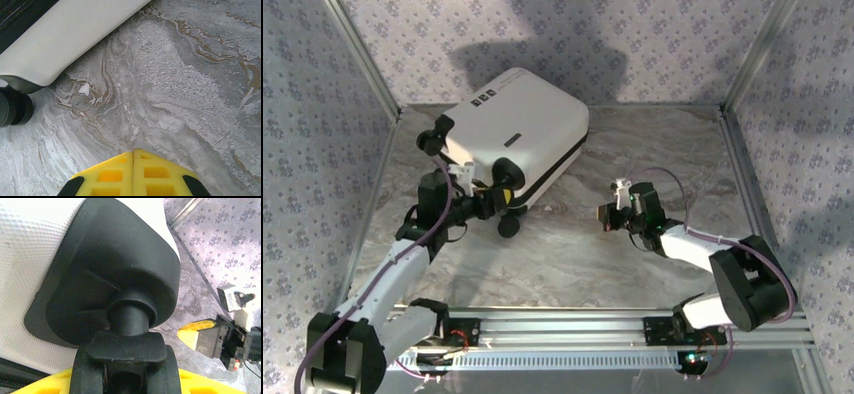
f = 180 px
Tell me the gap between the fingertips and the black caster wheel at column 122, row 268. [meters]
My estimate: 0.055 meters.
